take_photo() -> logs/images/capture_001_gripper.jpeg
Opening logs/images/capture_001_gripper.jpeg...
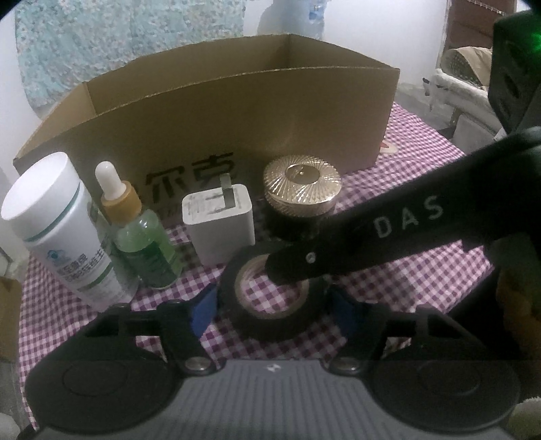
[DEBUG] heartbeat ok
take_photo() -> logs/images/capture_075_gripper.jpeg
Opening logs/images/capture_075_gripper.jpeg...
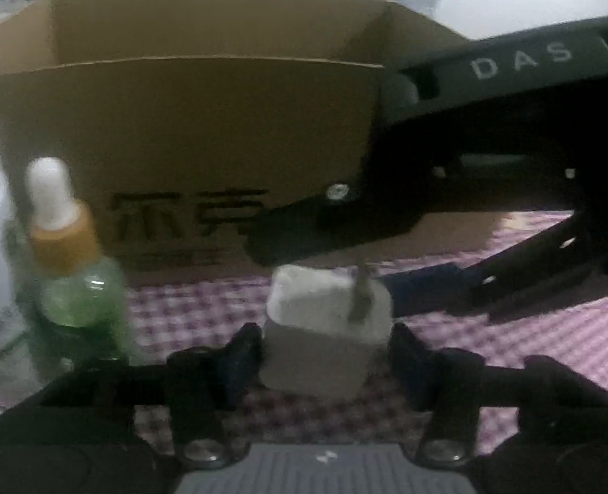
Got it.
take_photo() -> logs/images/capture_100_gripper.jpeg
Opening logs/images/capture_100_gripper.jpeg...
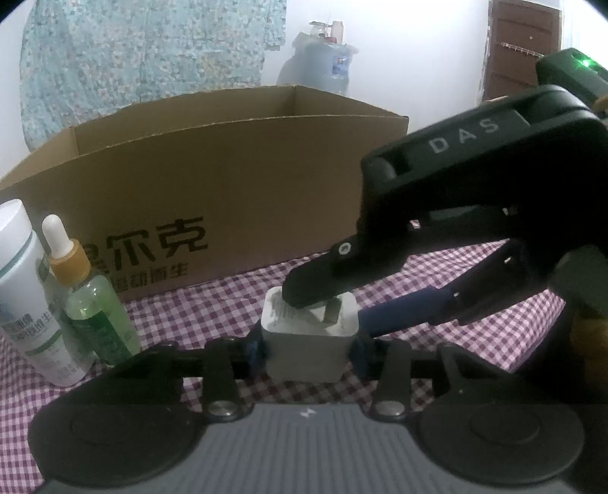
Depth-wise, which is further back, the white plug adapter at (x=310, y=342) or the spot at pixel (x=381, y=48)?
the spot at pixel (x=381, y=48)
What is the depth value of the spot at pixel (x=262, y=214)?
19.1 cm
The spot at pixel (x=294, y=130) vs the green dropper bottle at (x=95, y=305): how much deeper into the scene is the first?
4.6 cm
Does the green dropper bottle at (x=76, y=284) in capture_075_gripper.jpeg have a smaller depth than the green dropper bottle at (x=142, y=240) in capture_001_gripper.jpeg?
yes
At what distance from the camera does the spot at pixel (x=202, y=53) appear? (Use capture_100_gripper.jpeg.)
107.5 cm
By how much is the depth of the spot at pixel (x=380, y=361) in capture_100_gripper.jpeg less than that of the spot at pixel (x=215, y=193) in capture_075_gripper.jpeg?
6.6 cm
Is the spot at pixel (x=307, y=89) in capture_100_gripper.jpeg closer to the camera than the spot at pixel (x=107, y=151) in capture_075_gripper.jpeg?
no
